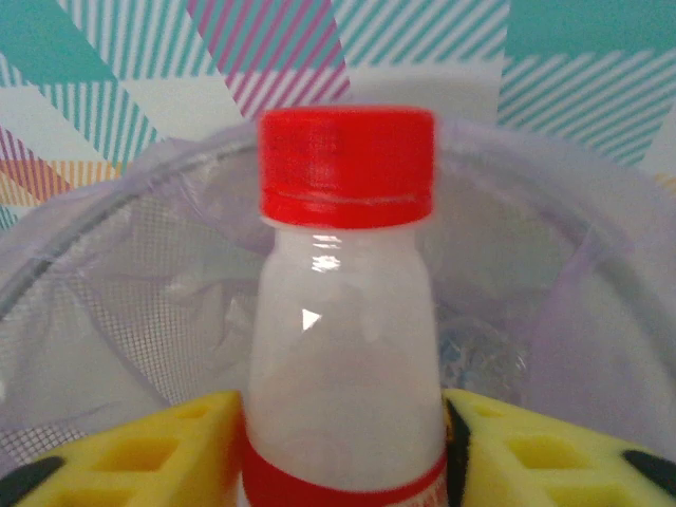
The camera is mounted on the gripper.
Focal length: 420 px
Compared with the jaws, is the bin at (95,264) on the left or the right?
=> Left.
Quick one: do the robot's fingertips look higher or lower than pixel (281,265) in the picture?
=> Lower.
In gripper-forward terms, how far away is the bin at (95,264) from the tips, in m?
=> 0.104 metres.
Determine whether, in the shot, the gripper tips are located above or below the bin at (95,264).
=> Below.
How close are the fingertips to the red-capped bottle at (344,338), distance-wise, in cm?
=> 2.6 centimetres.
